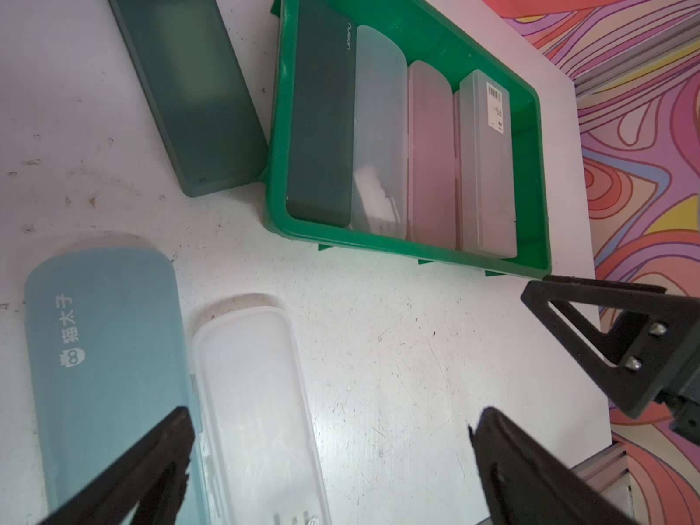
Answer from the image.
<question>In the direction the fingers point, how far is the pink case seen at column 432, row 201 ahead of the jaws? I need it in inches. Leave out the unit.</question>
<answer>10.1</answer>
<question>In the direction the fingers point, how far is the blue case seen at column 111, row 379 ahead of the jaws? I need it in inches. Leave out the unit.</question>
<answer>2.4</answer>
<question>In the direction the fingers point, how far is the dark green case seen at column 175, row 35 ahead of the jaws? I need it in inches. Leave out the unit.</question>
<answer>7.5</answer>
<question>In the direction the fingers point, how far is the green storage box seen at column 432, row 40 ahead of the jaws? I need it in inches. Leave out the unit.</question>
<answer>12.9</answer>
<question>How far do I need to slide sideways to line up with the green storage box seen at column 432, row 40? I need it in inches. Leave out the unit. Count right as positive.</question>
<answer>4.3</answer>
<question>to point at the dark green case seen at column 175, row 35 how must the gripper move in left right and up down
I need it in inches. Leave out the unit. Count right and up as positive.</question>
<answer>[-4.4, 5.0]</answer>
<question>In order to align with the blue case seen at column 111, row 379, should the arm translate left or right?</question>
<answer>left</answer>
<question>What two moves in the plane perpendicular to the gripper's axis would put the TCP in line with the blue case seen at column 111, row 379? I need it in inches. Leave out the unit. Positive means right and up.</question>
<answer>[-5.1, -2.0]</answer>
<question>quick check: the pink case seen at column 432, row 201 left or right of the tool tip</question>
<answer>right</answer>
